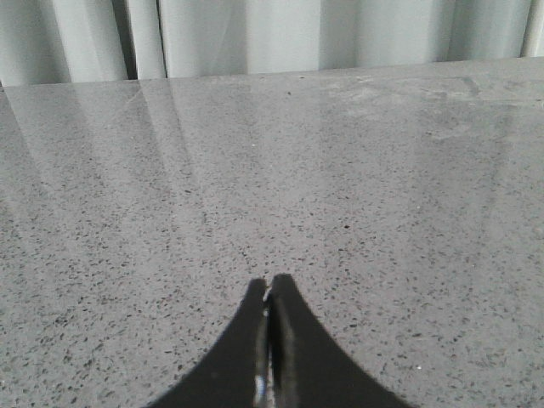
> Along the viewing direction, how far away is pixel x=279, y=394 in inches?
3.7 inches.
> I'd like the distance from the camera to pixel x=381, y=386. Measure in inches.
2.5 inches.
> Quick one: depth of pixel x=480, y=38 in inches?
23.9 inches.
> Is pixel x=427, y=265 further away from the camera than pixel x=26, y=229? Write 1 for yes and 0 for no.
0
